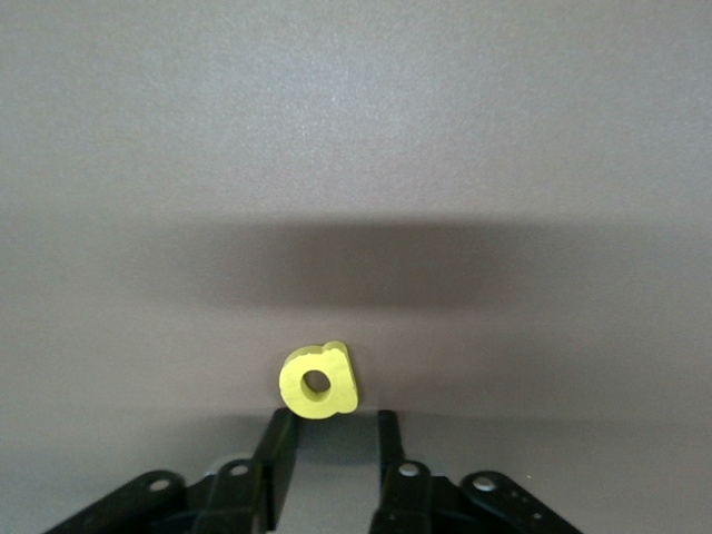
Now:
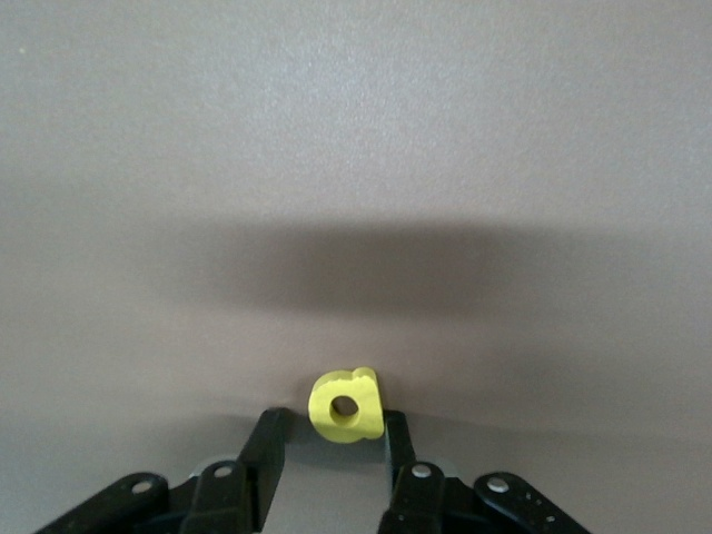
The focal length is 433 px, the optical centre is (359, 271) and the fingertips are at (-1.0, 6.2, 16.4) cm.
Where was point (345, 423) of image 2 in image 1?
[318, 399]
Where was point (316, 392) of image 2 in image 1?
[286, 368]
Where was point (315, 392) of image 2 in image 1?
[285, 368]
